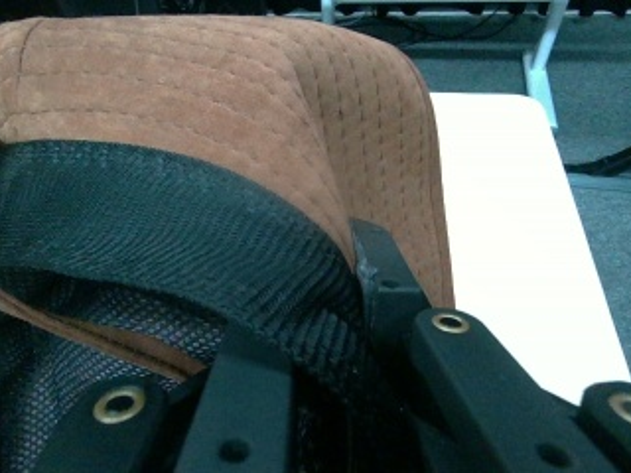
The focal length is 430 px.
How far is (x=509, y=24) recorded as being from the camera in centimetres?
190.1

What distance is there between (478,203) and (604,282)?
2.839 feet

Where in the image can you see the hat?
[198,87]

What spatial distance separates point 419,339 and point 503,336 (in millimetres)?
229

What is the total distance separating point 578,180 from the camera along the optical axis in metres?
1.240

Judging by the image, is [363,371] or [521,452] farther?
[363,371]

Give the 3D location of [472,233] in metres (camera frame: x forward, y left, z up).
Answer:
(0.326, -0.116, 0.002)

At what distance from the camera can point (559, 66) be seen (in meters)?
1.656

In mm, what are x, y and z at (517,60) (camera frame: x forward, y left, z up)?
(1699, -778, 684)

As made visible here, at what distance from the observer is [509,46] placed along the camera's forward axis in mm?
1772

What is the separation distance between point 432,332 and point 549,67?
1.911 meters

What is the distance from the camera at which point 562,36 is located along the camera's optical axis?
5.954ft

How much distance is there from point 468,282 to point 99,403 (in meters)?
0.276

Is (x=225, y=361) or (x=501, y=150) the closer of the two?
(x=225, y=361)

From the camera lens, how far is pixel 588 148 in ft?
4.337

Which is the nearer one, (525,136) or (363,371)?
(363,371)

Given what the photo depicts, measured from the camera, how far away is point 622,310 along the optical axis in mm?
968

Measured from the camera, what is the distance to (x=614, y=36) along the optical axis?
5.881 feet
